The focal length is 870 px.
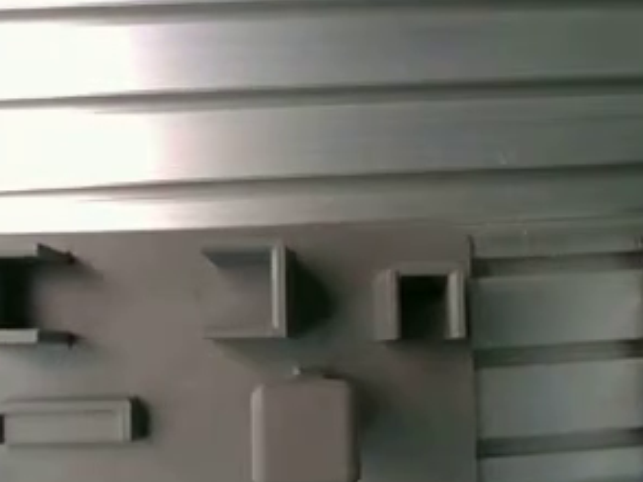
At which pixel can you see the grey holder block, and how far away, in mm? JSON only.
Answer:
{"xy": [216, 439], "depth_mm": 366}

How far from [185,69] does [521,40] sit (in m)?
0.149

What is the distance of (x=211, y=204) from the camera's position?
15.18 inches

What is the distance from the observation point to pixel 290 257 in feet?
1.189

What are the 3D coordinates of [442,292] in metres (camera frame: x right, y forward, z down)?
(0.050, 0.354, 0.021)

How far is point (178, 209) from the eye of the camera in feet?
1.265

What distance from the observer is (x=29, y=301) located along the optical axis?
1.231 ft

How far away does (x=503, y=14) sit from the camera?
1.295 ft

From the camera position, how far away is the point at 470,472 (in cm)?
36.5

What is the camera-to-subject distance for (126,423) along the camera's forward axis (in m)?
0.357

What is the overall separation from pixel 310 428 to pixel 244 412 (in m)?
0.142

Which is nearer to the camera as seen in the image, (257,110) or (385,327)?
(385,327)

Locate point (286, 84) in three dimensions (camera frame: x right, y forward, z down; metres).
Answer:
(-0.015, 0.392, -0.068)

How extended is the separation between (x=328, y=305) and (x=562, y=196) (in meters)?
0.116

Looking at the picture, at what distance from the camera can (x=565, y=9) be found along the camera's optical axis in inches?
15.54

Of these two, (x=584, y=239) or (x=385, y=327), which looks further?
(x=584, y=239)

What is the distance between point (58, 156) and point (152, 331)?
0.087 m

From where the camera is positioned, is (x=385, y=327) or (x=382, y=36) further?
(x=382, y=36)
